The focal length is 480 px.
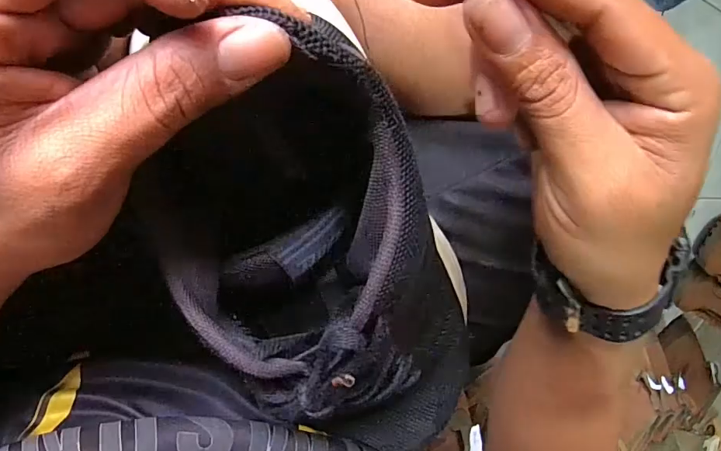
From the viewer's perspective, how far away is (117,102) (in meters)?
0.100

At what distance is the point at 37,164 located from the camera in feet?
0.308

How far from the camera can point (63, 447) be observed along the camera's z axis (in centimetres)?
17.0

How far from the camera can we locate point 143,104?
102mm

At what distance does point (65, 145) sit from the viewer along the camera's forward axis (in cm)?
9.6

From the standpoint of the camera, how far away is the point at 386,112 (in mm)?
141

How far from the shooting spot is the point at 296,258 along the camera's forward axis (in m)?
0.177

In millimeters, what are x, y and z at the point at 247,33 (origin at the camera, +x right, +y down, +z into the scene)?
(-25, -46, 107)

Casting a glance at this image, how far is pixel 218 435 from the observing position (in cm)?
20.2

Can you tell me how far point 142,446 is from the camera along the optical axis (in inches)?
7.10
